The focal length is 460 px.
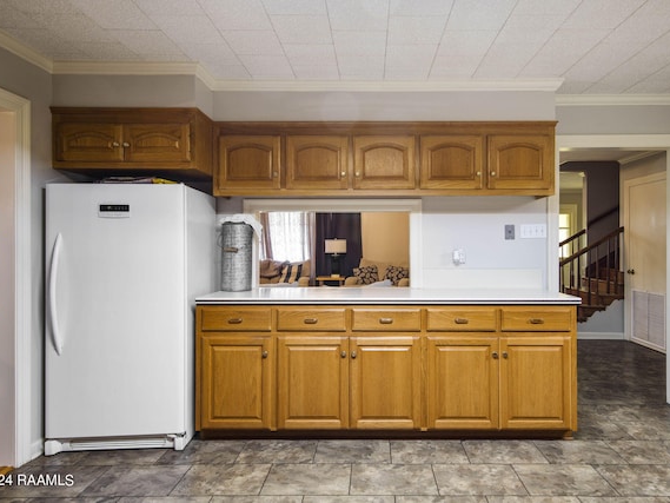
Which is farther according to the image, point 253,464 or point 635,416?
point 635,416

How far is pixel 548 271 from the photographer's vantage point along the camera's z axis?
3407mm

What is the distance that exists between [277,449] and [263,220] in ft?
12.1

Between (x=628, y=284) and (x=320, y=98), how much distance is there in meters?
5.03

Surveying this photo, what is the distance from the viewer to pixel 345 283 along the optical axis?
587cm

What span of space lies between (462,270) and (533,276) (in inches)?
21.0

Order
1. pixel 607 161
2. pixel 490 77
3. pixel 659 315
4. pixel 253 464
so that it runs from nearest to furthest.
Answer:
pixel 253 464
pixel 490 77
pixel 659 315
pixel 607 161

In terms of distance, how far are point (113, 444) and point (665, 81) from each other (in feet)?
14.3

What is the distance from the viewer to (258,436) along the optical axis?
295cm

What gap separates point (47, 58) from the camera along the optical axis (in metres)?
2.90

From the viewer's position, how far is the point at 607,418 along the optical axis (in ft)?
10.6

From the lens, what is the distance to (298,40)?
2627mm

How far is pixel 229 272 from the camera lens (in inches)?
131

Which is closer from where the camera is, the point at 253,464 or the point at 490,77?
the point at 253,464

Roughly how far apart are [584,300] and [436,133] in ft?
13.4

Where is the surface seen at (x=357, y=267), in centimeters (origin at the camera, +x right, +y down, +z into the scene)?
(30, 22, 623)

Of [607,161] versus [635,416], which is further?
[607,161]

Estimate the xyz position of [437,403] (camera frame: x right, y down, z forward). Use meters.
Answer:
(0.63, 0.94, 2.84)

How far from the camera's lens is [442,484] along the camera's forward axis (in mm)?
2353

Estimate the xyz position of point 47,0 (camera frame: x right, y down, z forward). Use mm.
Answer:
(-1348, -1178, 2208)

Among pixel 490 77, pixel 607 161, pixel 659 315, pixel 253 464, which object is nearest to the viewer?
pixel 253 464

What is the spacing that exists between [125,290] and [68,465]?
1.02 metres

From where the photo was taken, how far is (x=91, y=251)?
2.77 metres
